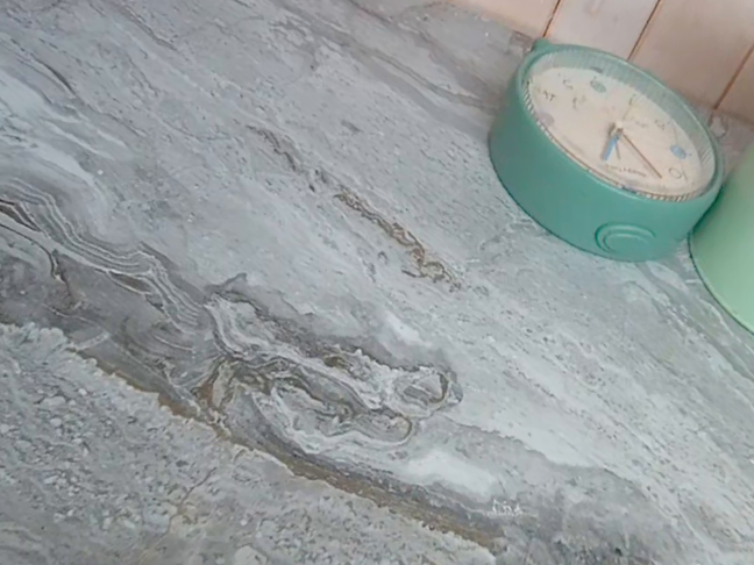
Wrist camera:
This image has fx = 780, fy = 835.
Q1. Is the 8.1 cm finger gap too small to fit the green clock? Answer yes or no.
A1. Yes.

Q2. Which way, right or left, should the green clock be shifted to be centred horizontally in the image?
A2. left

